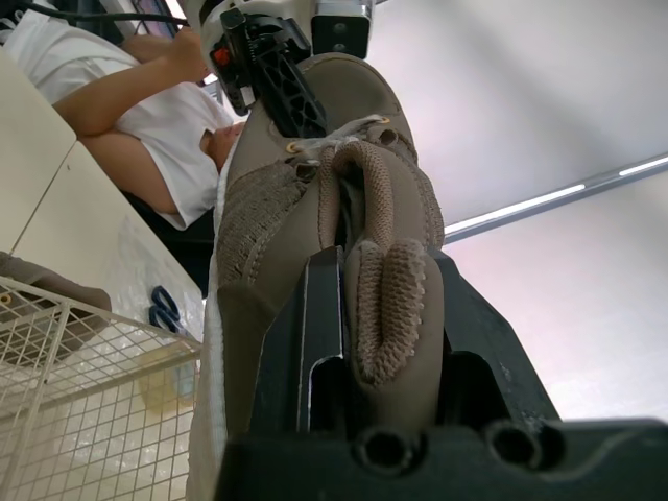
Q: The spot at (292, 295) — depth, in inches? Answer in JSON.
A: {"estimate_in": 2.8}
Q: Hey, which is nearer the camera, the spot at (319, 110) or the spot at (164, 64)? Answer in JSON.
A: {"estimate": "spot at (319, 110)"}
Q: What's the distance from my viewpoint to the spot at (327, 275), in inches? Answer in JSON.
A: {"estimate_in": 3.0}
